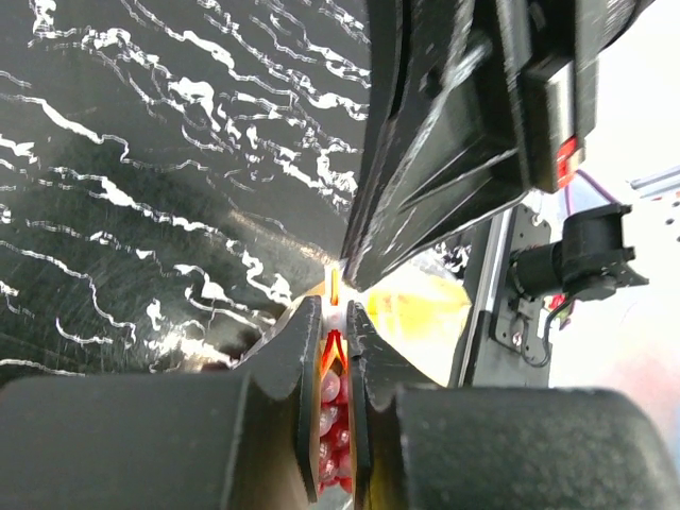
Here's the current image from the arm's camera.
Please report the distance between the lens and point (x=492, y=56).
Seen from the camera, point (x=492, y=56) lies at a depth of 129 mm.

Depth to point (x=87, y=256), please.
In camera coordinates, point (x=87, y=256) has a depth of 313 mm.

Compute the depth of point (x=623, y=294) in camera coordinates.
Point (x=623, y=294) appears at a camera distance of 633 mm.

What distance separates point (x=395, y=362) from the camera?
Point (x=395, y=362) sits 88 mm from the camera.

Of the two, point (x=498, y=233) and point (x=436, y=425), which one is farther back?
Of point (x=498, y=233) and point (x=436, y=425), the more distant from the viewpoint is point (x=498, y=233).

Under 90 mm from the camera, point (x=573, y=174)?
no

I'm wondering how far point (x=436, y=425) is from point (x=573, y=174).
The 3D distance between point (x=573, y=174) and point (x=436, y=425) comes to 152 mm.

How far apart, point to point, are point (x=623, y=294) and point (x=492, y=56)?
Point (x=492, y=56) lies at a distance from point (x=623, y=294) of about 646 mm.

